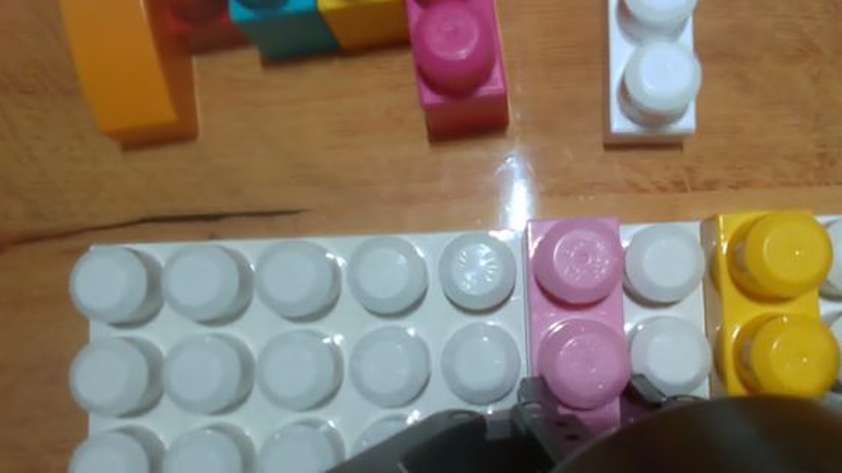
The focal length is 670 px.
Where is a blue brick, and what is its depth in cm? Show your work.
Pixel: (284, 28)
Edge pixels: (241, 29), (329, 29)
Size in the image = 329 - 241 = 88 px
True size ~ 3.1 cm
Depth = focal length * true size / size in the image = 670 * 3.1 / 88 = 23.6 cm
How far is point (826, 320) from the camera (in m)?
0.221
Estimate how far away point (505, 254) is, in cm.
21.6
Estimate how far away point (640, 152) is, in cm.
26.5
